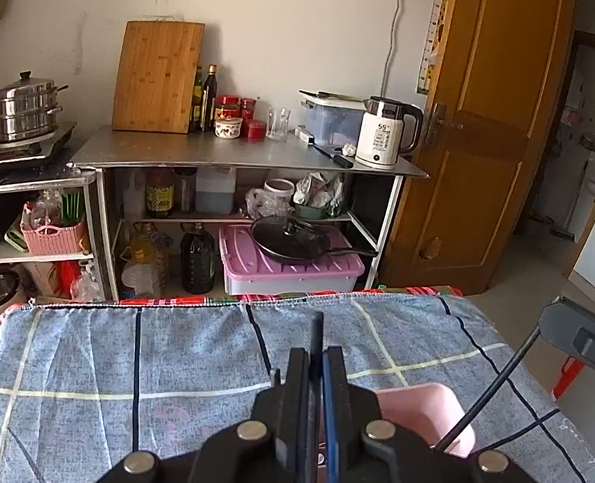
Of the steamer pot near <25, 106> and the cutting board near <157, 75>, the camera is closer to the steamer pot.
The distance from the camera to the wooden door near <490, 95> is 1.274 m.
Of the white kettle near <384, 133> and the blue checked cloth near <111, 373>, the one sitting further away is the white kettle.
